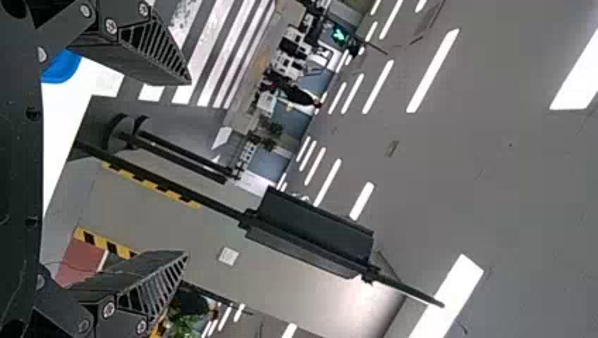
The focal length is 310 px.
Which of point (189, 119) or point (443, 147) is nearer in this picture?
point (443, 147)

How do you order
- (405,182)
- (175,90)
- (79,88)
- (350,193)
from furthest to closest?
(350,193) > (405,182) > (175,90) > (79,88)

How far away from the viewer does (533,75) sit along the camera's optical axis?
241.1cm

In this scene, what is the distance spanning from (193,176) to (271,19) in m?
4.671

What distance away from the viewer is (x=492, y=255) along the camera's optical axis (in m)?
1.987

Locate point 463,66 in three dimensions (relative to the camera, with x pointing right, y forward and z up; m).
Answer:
(1.919, 3.551, 1.187)

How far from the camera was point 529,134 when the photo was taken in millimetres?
2167

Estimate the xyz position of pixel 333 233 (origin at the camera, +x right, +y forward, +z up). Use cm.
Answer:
(19.8, 178.1, -38.2)

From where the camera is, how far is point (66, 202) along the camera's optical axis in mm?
2043

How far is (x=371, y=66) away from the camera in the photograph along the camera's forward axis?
7829mm

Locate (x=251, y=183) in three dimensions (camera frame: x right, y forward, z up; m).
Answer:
(-1.972, 12.641, -0.662)

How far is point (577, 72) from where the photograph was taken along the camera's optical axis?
202.9 centimetres

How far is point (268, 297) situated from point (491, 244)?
1.705m

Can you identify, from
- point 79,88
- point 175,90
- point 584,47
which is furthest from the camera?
point 175,90

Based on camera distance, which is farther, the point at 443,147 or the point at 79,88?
the point at 443,147

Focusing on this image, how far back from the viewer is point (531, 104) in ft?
7.521

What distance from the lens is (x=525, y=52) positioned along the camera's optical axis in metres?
2.638

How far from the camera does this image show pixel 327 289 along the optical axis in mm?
2536

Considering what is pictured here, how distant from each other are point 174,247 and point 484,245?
228.1 cm

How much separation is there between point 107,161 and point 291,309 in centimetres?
180.5

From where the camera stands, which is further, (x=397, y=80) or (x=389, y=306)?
(x=397, y=80)

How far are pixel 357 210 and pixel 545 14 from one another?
302.1cm

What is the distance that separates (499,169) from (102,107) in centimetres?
284.1
